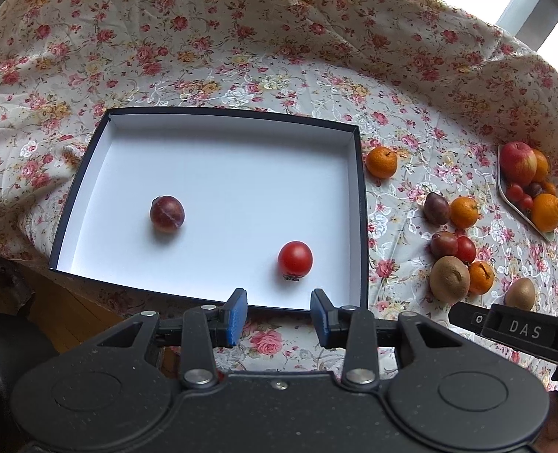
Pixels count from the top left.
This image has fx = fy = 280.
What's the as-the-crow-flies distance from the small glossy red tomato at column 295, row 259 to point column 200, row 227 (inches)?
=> 4.2 in
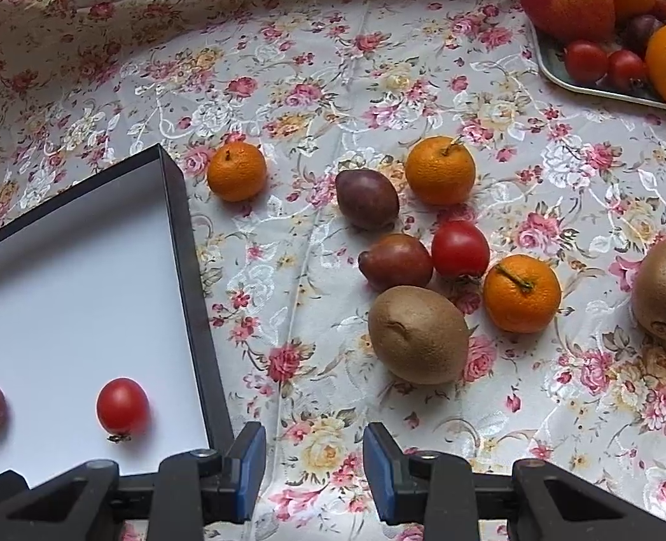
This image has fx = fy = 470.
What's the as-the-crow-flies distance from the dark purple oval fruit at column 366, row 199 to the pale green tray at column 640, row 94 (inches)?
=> 9.5 in
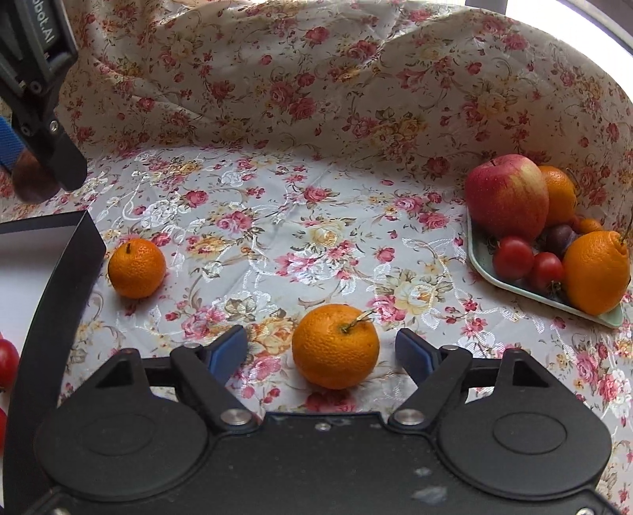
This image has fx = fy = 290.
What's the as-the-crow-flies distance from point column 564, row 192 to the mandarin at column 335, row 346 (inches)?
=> 10.0 in
